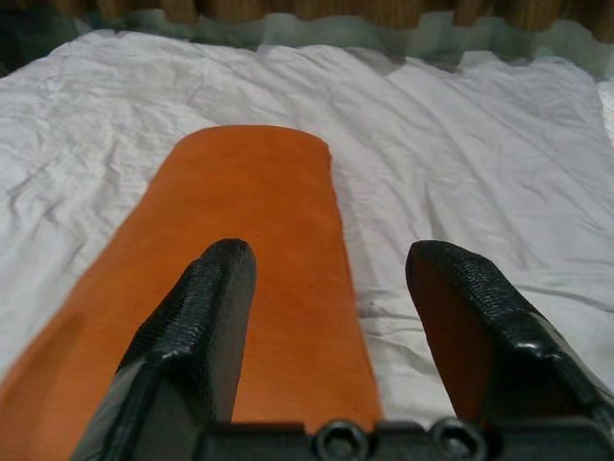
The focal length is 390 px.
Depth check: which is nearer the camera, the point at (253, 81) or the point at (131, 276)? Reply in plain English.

That would be the point at (131, 276).

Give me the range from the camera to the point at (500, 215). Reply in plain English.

Approximately 47.6 centimeters.

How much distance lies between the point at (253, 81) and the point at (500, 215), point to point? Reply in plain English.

They're about 56.8 centimeters apart.

